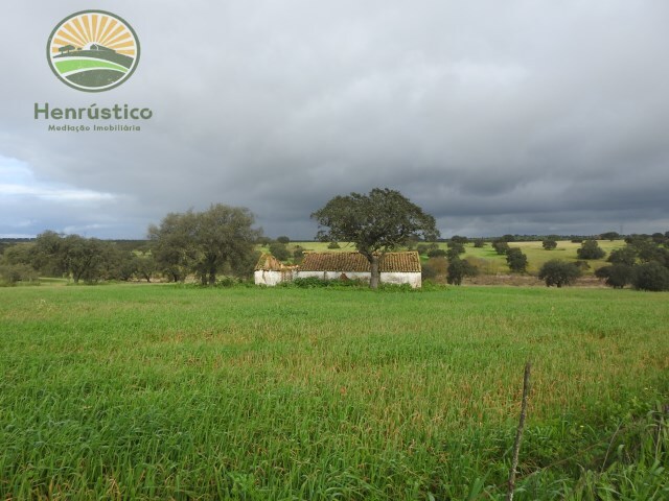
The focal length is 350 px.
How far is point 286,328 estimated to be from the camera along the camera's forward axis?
12.2 metres

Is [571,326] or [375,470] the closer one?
[375,470]

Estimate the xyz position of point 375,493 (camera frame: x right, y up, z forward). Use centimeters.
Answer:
(40, -236, 338)

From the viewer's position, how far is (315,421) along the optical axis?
15.4 feet

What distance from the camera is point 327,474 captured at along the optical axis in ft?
11.7

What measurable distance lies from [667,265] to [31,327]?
314ft

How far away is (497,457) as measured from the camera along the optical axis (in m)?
4.23

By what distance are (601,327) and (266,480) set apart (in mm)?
14712

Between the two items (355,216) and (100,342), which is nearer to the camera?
(100,342)

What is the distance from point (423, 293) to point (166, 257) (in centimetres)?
3395

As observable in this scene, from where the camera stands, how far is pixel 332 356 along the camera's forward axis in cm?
853

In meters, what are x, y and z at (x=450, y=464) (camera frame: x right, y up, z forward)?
(1.32, -2.46, 3.99)

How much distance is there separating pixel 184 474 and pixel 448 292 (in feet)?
106

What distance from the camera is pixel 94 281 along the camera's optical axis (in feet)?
212

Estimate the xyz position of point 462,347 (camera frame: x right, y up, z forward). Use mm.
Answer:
(3559, -2687, 9680)

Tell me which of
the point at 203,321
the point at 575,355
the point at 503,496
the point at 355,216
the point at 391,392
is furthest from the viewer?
the point at 355,216

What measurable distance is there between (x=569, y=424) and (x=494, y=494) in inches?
93.6

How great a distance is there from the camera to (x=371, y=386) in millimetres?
6328

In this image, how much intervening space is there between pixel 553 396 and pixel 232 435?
539 centimetres

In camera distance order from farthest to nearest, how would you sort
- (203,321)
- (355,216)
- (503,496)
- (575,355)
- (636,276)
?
(636,276)
(355,216)
(203,321)
(575,355)
(503,496)

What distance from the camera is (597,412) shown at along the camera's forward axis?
5.41m

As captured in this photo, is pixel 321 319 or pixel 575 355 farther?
pixel 321 319

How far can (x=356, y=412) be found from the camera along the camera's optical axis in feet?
16.8
